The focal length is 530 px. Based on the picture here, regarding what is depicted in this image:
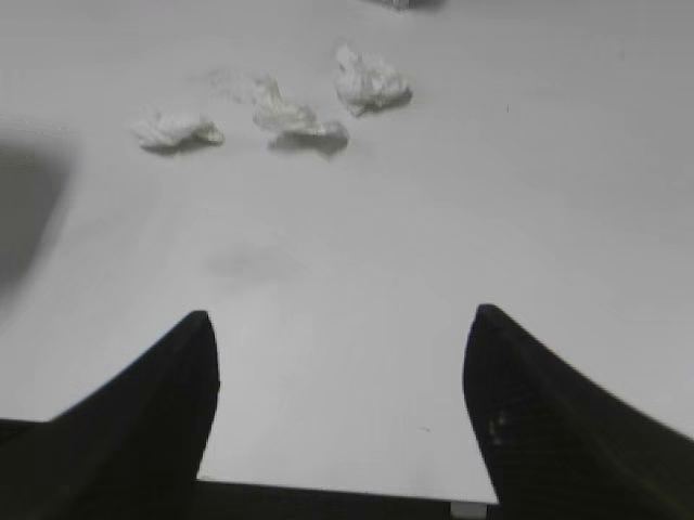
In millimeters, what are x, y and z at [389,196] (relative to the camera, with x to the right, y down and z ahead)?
(30, -33, 401)

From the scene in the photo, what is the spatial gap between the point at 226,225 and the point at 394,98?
180 millimetres

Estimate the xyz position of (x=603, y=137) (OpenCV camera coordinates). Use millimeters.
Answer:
(198, -81, 418)

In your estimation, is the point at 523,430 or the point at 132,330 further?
the point at 132,330

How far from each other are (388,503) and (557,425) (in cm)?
24.4

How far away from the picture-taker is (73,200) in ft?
1.363

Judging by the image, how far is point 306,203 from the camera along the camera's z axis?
1.321ft

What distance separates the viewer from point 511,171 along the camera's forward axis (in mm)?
406

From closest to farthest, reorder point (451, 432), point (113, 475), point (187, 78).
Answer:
point (113, 475) → point (451, 432) → point (187, 78)

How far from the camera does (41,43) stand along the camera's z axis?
1.741 ft

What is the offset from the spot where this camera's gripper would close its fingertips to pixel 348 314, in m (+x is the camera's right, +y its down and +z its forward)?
(0.001, 0.024, 0.230)

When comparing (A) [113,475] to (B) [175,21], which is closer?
(A) [113,475]

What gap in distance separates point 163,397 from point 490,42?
1.568 ft

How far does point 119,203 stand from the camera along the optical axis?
41.2 cm

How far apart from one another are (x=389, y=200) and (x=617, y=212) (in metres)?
0.161

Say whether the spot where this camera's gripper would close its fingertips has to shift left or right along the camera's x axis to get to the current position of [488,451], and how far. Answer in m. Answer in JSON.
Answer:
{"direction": "right", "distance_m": 0.029}

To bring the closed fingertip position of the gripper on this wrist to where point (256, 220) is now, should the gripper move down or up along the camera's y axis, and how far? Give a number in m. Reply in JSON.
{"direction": "up", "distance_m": 0.040}

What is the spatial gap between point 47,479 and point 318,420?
266 mm

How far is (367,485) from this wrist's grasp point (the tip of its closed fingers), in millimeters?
207

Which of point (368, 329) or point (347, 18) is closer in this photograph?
point (368, 329)

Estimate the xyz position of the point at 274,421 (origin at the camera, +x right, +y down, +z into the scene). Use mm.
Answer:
(-44, 108, 317)

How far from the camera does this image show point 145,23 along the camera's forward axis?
537mm

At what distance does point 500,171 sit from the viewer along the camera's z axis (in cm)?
40.6

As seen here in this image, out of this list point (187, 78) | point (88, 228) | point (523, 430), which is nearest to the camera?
point (523, 430)

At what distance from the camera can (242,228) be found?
0.393 metres

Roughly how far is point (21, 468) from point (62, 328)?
0.329 metres

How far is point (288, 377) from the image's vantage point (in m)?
0.330
